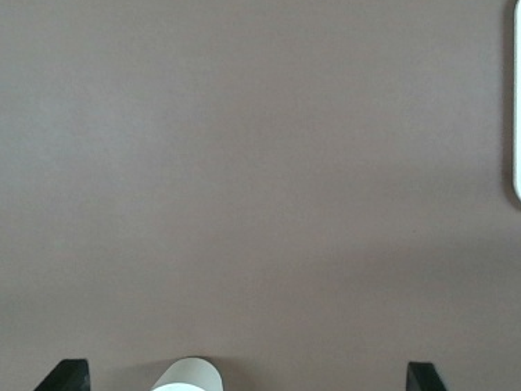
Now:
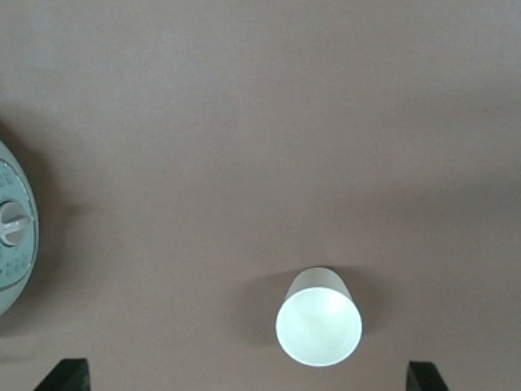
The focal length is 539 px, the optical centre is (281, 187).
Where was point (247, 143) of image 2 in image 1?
[123, 221]
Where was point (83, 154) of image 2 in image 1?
out of view
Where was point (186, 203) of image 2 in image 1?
[53, 282]
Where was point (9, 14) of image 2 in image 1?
out of view
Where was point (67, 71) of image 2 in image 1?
out of view
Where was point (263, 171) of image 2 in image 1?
[139, 251]
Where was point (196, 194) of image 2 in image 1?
[65, 273]
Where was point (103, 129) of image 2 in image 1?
out of view
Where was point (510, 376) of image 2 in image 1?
out of view
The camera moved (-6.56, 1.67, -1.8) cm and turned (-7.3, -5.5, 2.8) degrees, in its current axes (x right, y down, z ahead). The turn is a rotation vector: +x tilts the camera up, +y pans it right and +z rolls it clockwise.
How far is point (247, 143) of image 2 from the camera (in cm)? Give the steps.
In image 1: (123, 221)
Lens distortion: small
Without the rotation = (123, 221) rotated by (7.3, 5.5, -2.8) degrees = (178, 158)
Parallax in x = 178 - 247 = -69 px
Pixels from centre = 178 - 281 = -103 px
Depth = (focal length × move right - pixels from centre × move ahead) / parallax = (539 × (-6.56) - (-103) × (-1.8)) / (-69) = (-3535.84 - 185.4) / (-69) = -3721.24 / (-69) = 53.9 cm
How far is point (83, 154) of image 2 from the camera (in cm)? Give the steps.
In image 1: out of view, so can't triangulate
Estimated depth ≈ 54.5 cm
